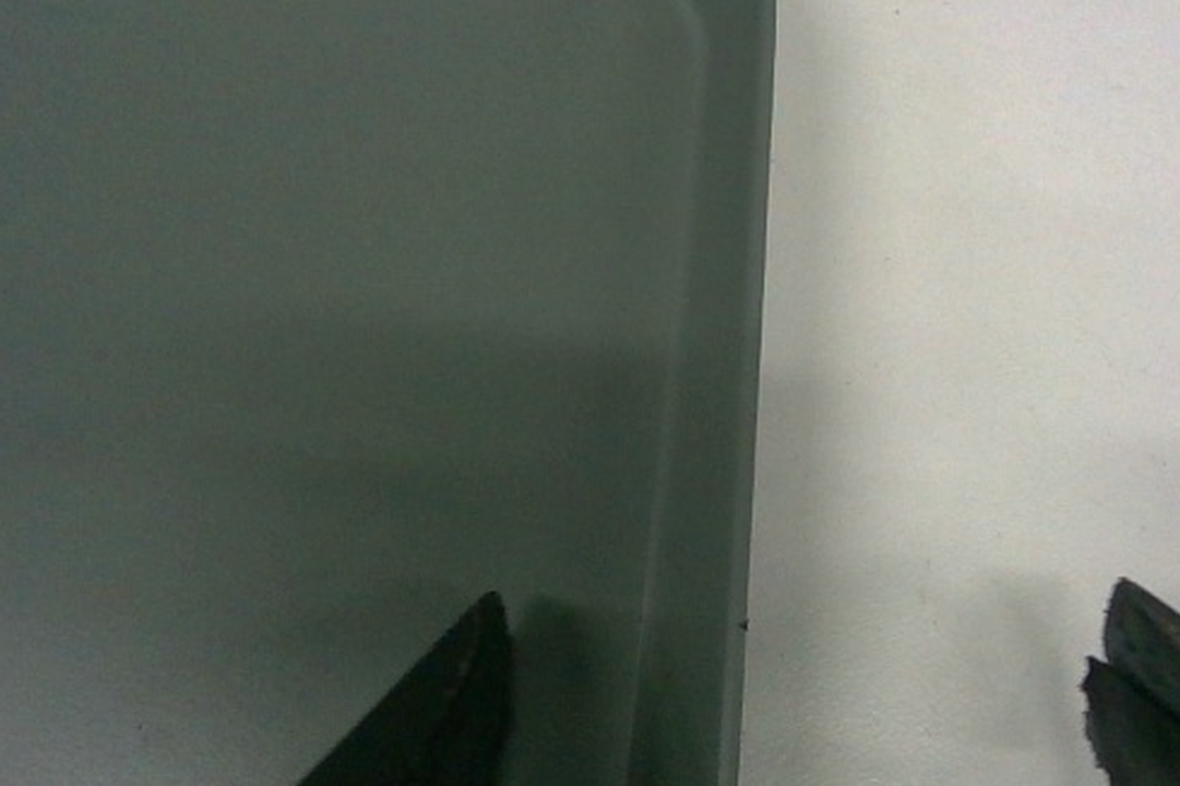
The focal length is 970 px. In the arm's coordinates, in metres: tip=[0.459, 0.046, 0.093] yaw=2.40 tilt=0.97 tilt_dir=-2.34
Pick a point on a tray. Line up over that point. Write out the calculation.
Tray: pixel (282, 241)
Spot straight below the gripper: (781, 640)
Gap right in the picture ≈ -0.064 m
Gap up in the picture ≈ 0.049 m
Picture right, in the arm's axes = (cos(yaw), sin(yaw)) = (cos(2.40), sin(2.40)) = (-0.737, 0.675)
Picture up, in the arm's axes = (-sin(yaw), cos(yaw)) = (-0.675, -0.737)
Move = gap right × picture right + gap up × picture up = -0.064 × (-0.737, 0.675) + 0.049 × (-0.675, -0.737) = (0.014, -0.079) m
Goal = tip + move = (0.459, 0.046) + (0.014, -0.079) = (0.473, -0.033) m
Length of the move = √(0.014² + (-0.079)²) = 0.080 m
Lined up before moving (within 0.02 m)? 0.080 ≥ 0.02, so no
